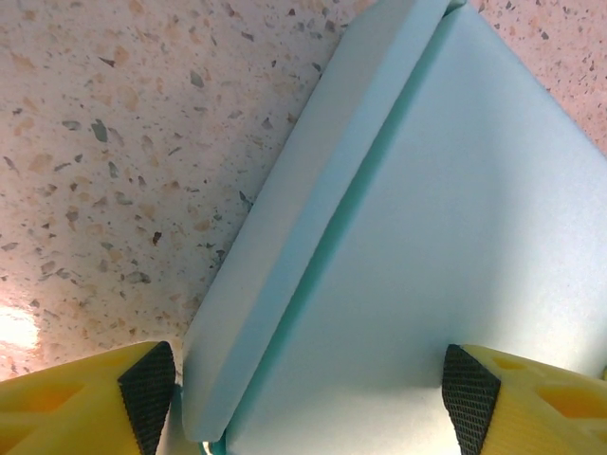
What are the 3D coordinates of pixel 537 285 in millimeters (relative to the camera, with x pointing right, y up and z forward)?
(66, -16, 103)

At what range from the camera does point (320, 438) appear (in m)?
0.089

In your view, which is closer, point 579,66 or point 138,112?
point 138,112

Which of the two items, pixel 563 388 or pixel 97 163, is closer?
pixel 563 388

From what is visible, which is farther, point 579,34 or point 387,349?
point 579,34

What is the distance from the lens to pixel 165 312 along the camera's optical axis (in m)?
0.104

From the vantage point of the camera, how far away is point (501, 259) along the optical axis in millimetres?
95

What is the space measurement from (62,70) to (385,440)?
120 mm

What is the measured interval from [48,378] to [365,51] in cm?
9.3

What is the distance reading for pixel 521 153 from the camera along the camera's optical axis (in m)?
0.089

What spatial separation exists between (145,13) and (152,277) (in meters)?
0.065

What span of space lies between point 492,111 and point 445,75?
0.051 feet

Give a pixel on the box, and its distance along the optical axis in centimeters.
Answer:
(455, 209), 8.6 centimeters

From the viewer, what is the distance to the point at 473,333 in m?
0.098

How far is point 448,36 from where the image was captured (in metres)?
0.075

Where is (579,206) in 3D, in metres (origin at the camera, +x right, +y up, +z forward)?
(0.076, 0.006, 0.101)

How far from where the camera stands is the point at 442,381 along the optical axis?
0.311ft

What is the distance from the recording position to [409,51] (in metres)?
0.072
